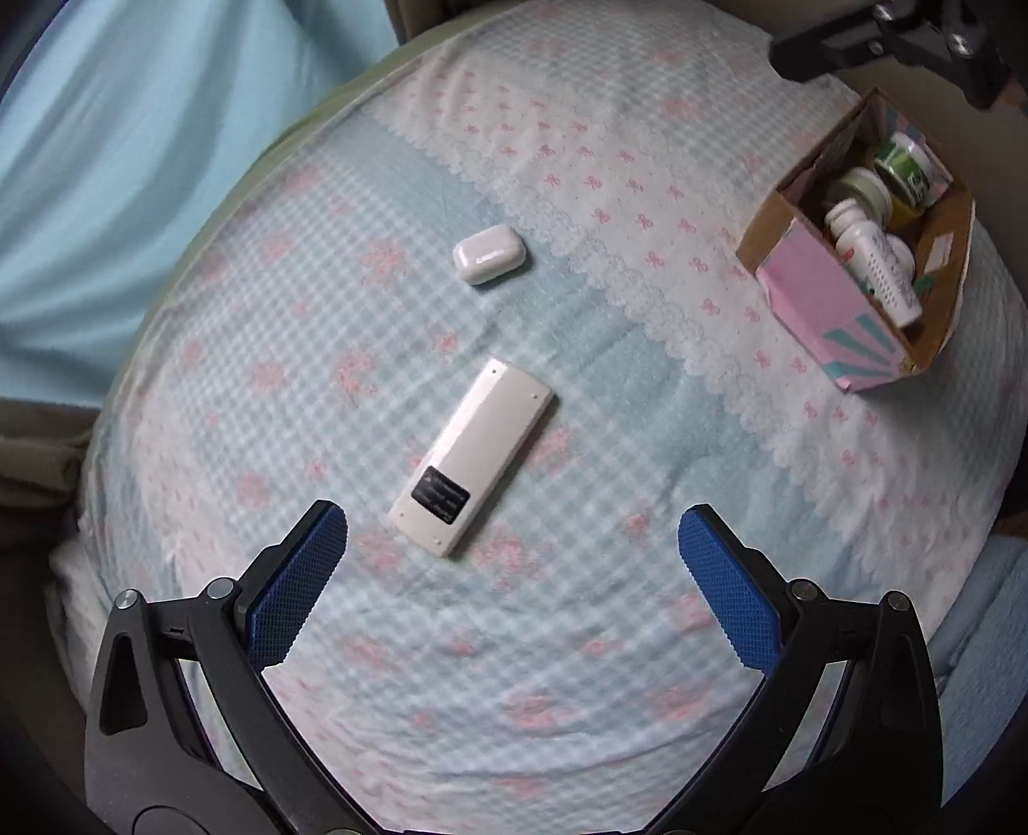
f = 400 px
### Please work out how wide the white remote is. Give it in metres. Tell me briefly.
For the white remote, the width is 0.056 m.

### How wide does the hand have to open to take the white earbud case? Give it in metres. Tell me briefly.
From the image, the width of the white earbud case is estimated at 0.060 m.

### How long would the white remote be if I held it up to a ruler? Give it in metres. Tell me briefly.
Judging from the image, the white remote is about 0.154 m long.

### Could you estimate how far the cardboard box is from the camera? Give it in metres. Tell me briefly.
Relative to the camera, the cardboard box sits at a depth of 0.228 m.

